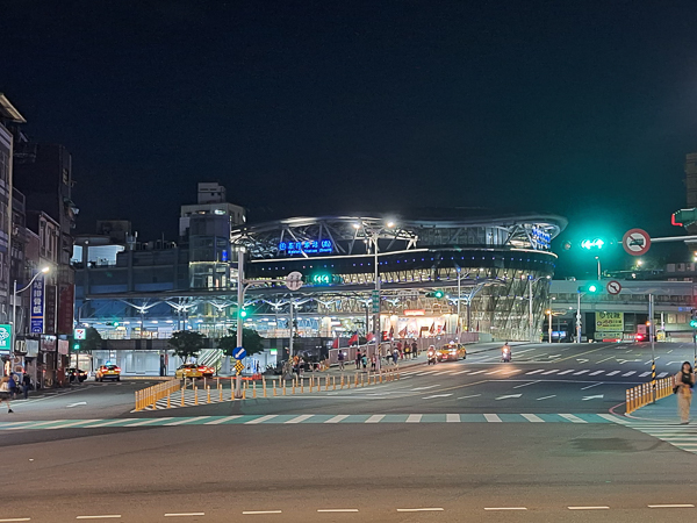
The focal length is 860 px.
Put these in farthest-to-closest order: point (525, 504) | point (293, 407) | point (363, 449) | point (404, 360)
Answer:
point (404, 360), point (293, 407), point (363, 449), point (525, 504)

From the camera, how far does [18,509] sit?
12.4 meters

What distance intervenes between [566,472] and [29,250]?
56703 millimetres

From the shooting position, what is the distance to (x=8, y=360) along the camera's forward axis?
179 feet

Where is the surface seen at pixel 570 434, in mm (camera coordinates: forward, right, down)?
(23234, 6032, 4677)

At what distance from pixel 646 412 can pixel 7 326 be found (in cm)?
3762

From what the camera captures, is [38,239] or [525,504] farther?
[38,239]

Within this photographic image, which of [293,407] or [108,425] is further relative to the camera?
[293,407]

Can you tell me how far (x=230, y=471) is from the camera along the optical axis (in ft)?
53.7

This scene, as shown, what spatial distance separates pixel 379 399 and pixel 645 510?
92.6 ft

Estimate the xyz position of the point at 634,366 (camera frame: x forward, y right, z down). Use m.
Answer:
(66.75, 22.31, 8.19)

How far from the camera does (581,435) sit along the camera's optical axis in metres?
22.9

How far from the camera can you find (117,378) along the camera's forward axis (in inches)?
2940

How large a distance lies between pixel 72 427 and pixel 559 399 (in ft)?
71.0

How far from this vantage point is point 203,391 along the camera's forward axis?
50625 mm

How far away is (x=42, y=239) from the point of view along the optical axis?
68.9 metres

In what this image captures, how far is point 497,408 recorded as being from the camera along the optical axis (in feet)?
111

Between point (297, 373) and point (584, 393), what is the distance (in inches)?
857

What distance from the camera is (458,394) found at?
4225cm

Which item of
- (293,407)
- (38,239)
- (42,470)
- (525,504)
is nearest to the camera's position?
(525,504)

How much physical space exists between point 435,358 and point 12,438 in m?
53.8

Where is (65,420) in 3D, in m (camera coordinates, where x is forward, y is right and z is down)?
(31.34, -10.35, 5.80)

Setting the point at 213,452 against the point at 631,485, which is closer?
the point at 631,485
